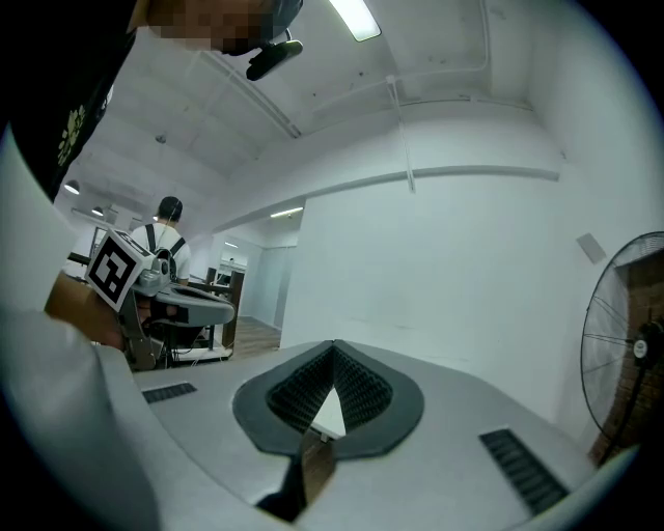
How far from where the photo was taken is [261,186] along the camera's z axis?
2247mm

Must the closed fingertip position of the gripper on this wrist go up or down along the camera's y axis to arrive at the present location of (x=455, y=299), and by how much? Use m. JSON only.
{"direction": "down", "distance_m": 0.161}

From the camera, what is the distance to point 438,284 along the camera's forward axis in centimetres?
84.5

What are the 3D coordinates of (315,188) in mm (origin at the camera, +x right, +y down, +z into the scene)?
(-187, -778, 1546)

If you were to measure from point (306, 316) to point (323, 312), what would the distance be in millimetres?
169

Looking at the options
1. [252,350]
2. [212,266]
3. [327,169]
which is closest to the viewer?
[327,169]

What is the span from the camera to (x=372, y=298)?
1028mm

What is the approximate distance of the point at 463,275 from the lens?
2.563 ft

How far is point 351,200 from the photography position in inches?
52.45

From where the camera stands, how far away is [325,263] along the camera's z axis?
4.240 ft

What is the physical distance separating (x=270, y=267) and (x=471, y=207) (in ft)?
16.076

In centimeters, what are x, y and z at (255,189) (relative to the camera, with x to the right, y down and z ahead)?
(-130.9, -123.1, 233.6)

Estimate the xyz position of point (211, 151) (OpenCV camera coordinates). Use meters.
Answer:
(-2.795, -2.526, 2.582)

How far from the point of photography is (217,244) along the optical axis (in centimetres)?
381.4

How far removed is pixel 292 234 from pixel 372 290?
3.795 m

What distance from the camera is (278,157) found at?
2275 millimetres

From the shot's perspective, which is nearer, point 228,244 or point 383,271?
point 383,271

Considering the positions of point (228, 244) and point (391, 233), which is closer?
point (391, 233)

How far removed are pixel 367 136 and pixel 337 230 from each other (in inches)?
44.68

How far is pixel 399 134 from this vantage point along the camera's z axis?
1.205 meters

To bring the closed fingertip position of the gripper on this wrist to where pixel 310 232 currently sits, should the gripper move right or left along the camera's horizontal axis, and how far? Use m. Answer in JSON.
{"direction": "left", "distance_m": 0.214}

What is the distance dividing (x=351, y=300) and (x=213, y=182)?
4957mm

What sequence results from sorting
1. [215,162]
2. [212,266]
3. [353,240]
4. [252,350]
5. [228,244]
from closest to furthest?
1. [353,240]
2. [252,350]
3. [215,162]
4. [212,266]
5. [228,244]

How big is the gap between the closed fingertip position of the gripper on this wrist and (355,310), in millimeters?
1011

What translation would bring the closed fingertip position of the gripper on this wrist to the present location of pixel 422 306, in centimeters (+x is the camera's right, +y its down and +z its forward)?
(54.5, 21.3, 75.2)

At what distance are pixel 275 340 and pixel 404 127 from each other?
4069 mm
